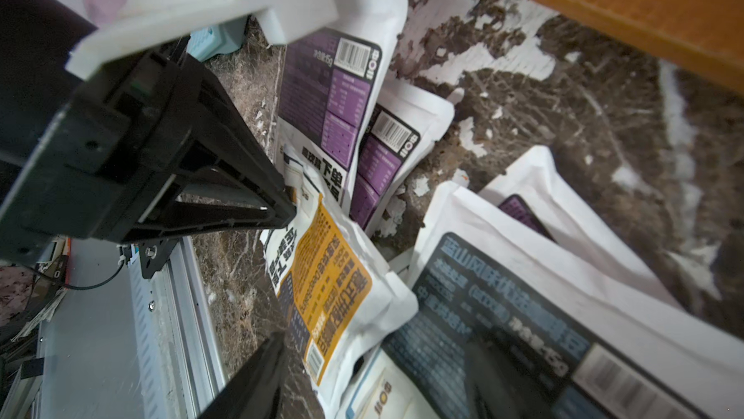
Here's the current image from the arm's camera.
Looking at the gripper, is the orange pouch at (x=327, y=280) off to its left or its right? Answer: In the photo, the orange pouch at (x=327, y=280) is found to the left of the gripper.
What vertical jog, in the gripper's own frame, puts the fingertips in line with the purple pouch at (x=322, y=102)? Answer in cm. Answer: The TCP, moving up or down in the gripper's own frame to center on the purple pouch at (x=322, y=102), needs to go 6.1 cm up.
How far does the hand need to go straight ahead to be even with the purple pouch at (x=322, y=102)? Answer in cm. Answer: In the gripper's forward direction, the gap from the tips to the purple pouch at (x=322, y=102) measures 8.1 cm.
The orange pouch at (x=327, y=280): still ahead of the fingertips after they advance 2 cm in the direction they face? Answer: Yep.
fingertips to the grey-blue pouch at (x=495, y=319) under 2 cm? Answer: Nope.
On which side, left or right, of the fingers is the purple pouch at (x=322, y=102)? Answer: Aligning the TCP with the purple pouch at (x=322, y=102) requires a shift to the left.
